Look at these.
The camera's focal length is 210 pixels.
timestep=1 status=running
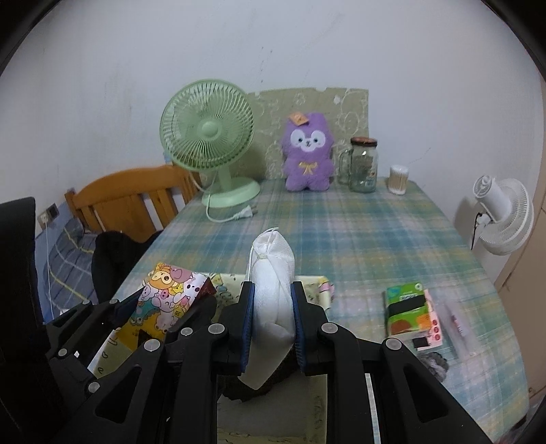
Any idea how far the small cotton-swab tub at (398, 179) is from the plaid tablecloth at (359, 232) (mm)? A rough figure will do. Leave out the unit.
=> 240
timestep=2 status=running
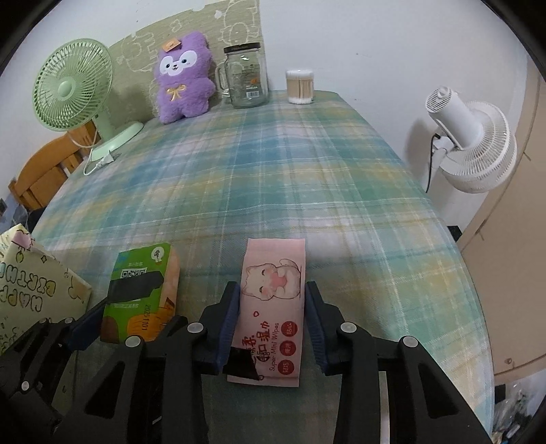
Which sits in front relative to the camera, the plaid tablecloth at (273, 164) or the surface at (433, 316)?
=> surface at (433, 316)
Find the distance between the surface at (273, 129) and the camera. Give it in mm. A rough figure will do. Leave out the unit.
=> 282
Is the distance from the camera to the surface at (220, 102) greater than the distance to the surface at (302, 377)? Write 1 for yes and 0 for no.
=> 1
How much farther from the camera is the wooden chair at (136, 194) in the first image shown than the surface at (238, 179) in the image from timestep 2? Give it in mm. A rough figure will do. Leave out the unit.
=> 513
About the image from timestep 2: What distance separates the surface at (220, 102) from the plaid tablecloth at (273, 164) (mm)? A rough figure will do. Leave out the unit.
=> 330
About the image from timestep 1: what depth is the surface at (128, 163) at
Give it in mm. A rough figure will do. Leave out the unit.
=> 663
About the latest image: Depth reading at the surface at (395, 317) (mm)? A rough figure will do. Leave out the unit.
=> 110
